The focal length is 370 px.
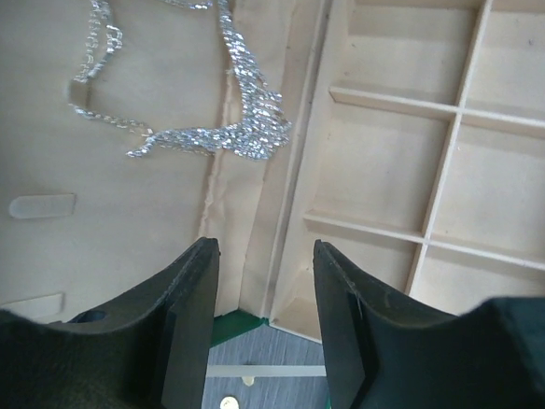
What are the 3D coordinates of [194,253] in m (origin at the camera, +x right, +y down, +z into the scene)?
(-0.026, 0.017, 0.125)

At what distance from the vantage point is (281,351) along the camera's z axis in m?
0.294

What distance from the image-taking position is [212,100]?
18.4 cm

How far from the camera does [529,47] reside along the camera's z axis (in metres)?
0.224

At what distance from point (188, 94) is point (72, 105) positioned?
0.056 metres

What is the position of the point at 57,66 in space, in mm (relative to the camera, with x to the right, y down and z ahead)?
(-73, -46, 122)

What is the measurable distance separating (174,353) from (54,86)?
0.325ft

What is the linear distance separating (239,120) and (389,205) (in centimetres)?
12.7

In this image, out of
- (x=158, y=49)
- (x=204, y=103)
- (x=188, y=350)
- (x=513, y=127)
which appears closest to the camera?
(x=188, y=350)

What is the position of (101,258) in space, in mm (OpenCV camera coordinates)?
(-72, 22, 153)

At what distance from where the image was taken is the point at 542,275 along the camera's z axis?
0.227 m

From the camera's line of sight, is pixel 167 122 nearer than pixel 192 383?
No

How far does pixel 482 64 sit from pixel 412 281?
0.146 meters

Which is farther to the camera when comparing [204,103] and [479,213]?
[479,213]

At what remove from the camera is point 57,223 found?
134 millimetres

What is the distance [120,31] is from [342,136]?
0.549 ft

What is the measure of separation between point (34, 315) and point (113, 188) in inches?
2.17

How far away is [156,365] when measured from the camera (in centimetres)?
6.8

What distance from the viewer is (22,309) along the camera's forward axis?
13.1 cm

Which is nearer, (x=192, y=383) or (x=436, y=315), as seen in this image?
(x=436, y=315)

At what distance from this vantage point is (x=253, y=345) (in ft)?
0.990

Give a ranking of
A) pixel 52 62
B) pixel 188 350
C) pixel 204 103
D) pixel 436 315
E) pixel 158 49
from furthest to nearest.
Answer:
pixel 204 103
pixel 158 49
pixel 52 62
pixel 188 350
pixel 436 315

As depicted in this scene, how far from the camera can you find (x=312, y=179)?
0.253m
